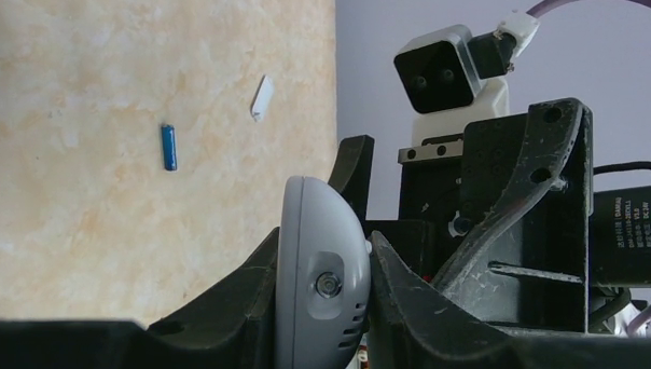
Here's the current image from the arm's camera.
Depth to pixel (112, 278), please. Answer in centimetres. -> 39.2 cm.
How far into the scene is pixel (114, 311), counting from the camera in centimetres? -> 39.7 cm.
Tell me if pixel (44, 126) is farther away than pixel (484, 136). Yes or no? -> Yes.
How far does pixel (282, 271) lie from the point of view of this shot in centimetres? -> 9.1 cm.
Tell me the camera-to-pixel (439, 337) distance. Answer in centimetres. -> 7.3 cm.
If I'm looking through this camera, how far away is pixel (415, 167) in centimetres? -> 27.5 cm.
